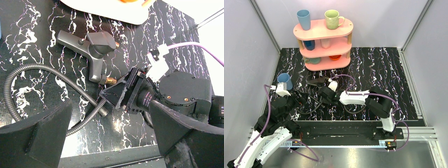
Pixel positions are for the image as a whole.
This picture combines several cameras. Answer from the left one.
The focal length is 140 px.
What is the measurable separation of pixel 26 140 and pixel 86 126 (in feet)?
0.96

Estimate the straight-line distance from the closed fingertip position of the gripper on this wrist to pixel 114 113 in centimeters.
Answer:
26.1

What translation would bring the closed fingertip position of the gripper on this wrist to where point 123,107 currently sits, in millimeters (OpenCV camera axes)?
(27, 29, 146)

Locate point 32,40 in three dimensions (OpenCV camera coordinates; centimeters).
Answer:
(-20.4, -11.5, 34.3)

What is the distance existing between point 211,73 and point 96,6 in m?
0.73

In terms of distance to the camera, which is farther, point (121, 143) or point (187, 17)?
point (187, 17)

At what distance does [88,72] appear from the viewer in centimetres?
39.7

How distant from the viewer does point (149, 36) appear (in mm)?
585

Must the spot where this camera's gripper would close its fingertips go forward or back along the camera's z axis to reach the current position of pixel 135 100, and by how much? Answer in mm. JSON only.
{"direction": "forward", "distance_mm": 141}

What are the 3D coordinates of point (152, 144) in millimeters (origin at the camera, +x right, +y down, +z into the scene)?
(132, 193, 439)

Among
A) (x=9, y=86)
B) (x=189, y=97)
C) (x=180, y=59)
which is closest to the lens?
(x=189, y=97)

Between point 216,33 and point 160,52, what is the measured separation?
0.77 metres

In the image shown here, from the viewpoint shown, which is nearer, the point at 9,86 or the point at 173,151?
the point at 173,151

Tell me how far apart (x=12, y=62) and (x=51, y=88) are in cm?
10.2

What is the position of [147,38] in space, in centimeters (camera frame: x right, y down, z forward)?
(14.5, -19.9, 57.3)

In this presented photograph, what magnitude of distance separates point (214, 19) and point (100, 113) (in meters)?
0.93

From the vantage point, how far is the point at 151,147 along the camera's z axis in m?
0.44

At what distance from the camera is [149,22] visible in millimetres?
614

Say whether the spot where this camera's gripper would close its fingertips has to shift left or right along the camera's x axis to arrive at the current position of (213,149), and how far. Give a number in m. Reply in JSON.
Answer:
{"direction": "right", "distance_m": 0.045}

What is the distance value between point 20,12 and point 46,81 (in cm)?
19.2

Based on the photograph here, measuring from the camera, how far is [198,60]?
0.74m

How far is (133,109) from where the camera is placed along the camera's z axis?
309mm

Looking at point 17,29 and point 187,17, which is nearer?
point 17,29

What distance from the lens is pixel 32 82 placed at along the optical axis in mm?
318

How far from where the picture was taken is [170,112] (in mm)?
105

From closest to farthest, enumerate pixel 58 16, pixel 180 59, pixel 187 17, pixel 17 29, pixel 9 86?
1. pixel 9 86
2. pixel 17 29
3. pixel 58 16
4. pixel 180 59
5. pixel 187 17

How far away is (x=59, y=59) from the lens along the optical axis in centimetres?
36.5
